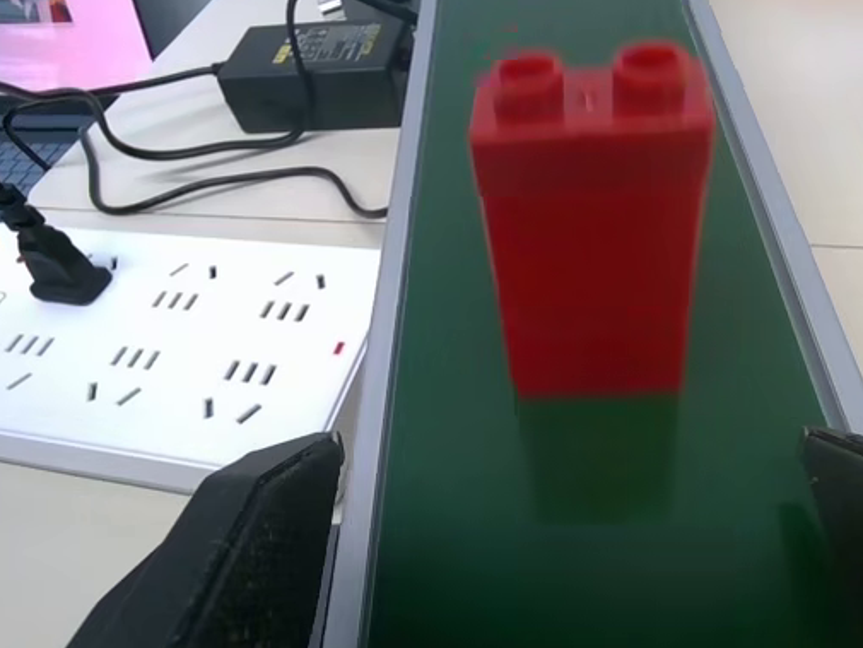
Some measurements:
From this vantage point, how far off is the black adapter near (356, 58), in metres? 0.322 metres
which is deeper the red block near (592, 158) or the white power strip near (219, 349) The white power strip
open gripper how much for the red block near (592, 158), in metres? 0.031 metres
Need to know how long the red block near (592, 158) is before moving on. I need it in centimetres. 5.5 centimetres
